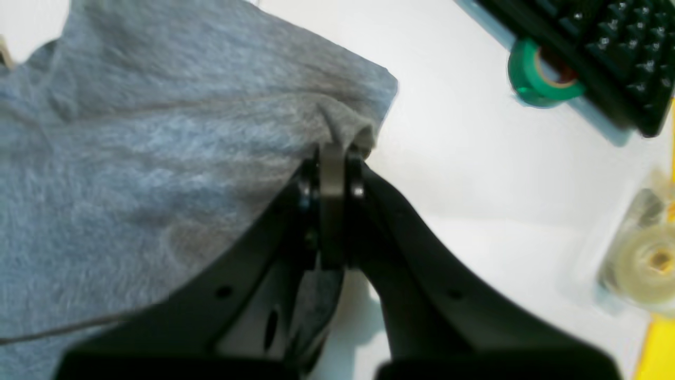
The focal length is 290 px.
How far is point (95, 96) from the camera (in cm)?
13.9
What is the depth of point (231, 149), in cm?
14.6
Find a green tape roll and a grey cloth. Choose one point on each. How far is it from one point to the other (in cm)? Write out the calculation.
Green tape roll: pixel (542, 93), depth ≈ 18.7 cm
Grey cloth: pixel (170, 108), depth ≈ 14.3 cm
Difference across the image ≈ 21.8 cm
Depth difference = 18.7 - 14.3 = 4.4 cm
Straight-line distance = sqrt(difference across the image^2 + depth difference^2) = sqrt(21.8^2 + 4.4^2) = 22.2 cm
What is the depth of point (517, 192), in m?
0.20
